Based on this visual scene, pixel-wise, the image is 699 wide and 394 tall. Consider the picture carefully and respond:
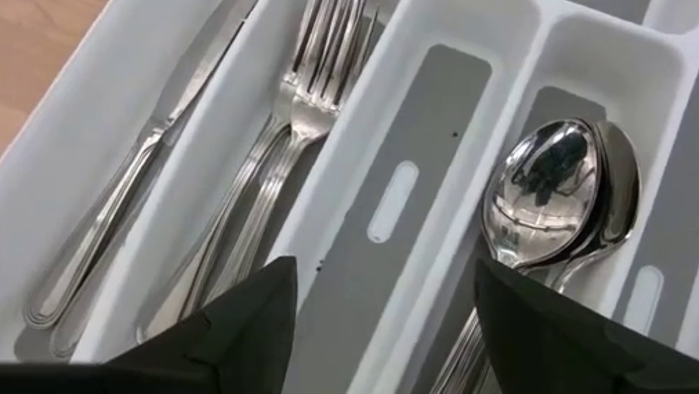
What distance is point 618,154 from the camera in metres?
0.168

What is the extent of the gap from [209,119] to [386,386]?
5.21 inches

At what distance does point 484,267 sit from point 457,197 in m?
0.105

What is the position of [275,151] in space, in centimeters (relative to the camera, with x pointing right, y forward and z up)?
(-3.5, 21.4, 2.2)

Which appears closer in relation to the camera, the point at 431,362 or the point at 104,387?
the point at 104,387

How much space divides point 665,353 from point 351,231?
0.497 ft

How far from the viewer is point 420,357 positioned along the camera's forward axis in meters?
0.185

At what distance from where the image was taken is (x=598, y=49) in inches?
7.73

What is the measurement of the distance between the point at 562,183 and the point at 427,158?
0.210 ft

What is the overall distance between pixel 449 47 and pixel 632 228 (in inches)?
4.75

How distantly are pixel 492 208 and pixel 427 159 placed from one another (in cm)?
4.7

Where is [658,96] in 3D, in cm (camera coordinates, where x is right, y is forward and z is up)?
(13.0, 18.8, 4.3)

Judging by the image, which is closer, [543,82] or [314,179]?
[314,179]

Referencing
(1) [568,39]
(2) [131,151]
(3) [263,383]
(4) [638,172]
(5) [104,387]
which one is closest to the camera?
(5) [104,387]

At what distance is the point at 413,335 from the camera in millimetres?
168

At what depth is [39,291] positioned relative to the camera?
20.8 cm

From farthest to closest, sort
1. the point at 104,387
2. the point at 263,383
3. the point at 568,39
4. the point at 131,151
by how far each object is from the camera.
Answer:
the point at 131,151
the point at 568,39
the point at 263,383
the point at 104,387

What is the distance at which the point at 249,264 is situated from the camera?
202 millimetres

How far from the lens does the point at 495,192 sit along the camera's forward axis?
7.05 inches

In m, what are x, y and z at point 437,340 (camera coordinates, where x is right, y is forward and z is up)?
(0.037, 0.188, -0.060)

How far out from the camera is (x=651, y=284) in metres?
0.194

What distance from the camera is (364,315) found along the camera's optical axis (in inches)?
7.80

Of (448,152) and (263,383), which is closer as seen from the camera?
(263,383)
